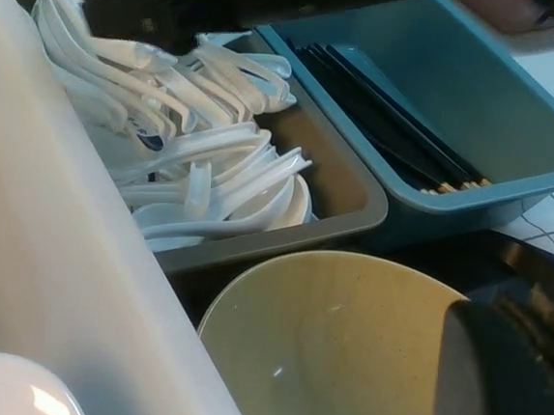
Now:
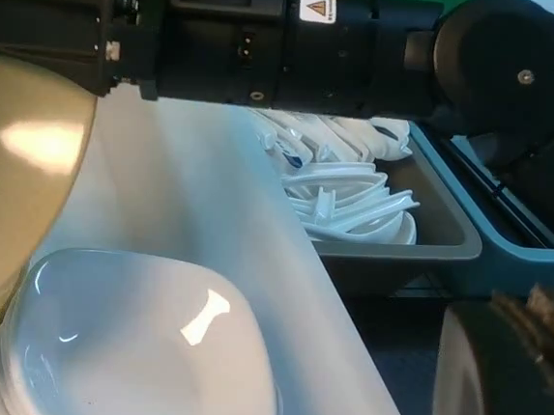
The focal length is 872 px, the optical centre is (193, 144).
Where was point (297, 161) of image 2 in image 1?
[155, 142]
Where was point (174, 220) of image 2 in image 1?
[5, 251]
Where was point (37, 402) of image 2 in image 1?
out of view
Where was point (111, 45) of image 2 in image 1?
moved
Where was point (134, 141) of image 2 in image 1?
out of view
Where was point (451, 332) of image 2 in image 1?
on the gripper
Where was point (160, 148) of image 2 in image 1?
out of view
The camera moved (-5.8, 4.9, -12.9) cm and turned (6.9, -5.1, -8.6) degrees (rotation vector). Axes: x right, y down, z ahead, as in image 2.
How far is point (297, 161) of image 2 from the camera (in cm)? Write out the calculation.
Same point in image 1: (155, 142)
Lens distortion: small
Corrected for the turn = (155, 142) rotated by (-6.9, 5.1, 8.6) degrees = (225, 247)
Shift in y = 247 - 161 = 86 px
Pixels from centre = 247 - 144 = 103 px
Depth = (focal length * move down - pixels from centre * move ahead) / shift = (872 * 4.9 - 103 * (-12.9)) / 86 = (4272.8 - (-1328.7)) / 86 = 5601.5 / 86 = 65.1 cm
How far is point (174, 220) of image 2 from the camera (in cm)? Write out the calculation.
Same point in image 1: (5, 251)
Lens distortion: small
Corrected for the turn = (5, 251) rotated by (-6.9, 5.1, 8.6) degrees = (60, 333)
Shift in x = 60 - 174 = -114 px
Pixels from centre = 60 - 193 = -133 px
Depth = (focal length * move right - pixels from centre * move ahead) / shift = (872 * (-5.8) - (-133) * (-12.9)) / (-114) = (-5057.6 - 1715.7) / (-114) = -6773.3 / (-114) = 59.4 cm
